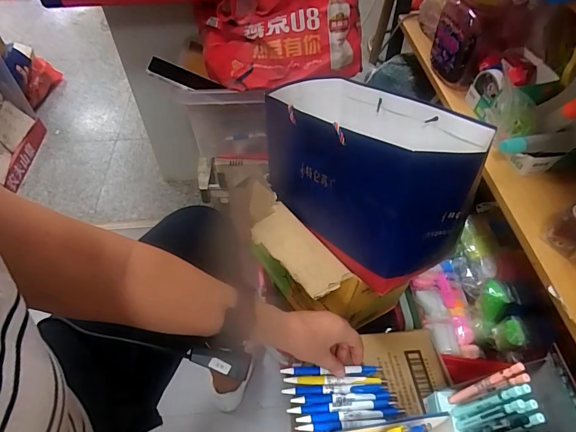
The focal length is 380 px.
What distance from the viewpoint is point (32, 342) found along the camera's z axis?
25.4cm

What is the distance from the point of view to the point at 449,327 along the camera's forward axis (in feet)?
2.210

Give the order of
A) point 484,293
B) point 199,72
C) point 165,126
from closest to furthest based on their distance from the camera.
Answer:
point 484,293
point 199,72
point 165,126

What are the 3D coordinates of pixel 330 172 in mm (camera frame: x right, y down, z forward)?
(57, -60, 523)

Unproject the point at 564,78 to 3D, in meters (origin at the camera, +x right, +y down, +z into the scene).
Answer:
(0.453, -0.224, 0.629)

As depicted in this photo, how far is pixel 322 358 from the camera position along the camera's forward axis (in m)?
0.489

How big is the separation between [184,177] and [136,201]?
6.80 inches

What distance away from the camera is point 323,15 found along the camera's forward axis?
659mm

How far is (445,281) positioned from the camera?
749 millimetres

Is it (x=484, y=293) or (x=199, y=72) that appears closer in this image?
(x=484, y=293)

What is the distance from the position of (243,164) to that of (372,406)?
57.1 cm

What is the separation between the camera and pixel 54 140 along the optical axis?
1371 millimetres

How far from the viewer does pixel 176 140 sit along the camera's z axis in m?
1.065

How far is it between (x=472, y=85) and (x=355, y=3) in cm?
25.5

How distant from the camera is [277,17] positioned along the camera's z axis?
2.220 feet

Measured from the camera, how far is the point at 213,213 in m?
0.643

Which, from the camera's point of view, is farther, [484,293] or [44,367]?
[484,293]

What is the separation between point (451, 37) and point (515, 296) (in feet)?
1.533

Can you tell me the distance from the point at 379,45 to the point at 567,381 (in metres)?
1.237

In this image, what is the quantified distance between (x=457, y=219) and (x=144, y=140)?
120.8 cm

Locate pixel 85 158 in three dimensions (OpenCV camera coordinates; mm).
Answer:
(-692, -195, 1311)

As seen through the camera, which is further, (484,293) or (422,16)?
(422,16)

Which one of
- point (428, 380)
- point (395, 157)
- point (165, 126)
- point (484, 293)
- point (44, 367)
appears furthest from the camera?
point (165, 126)
